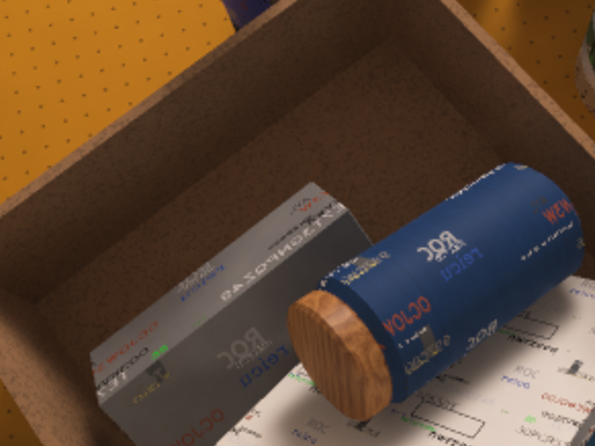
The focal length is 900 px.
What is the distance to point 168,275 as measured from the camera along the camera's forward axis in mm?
577

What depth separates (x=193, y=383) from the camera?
1.497ft

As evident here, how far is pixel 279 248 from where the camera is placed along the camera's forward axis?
1.531ft

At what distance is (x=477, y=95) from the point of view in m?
0.527

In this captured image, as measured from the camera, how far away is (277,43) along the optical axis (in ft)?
1.679

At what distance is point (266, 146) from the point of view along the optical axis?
592 millimetres

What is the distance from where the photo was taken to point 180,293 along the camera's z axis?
49.4cm
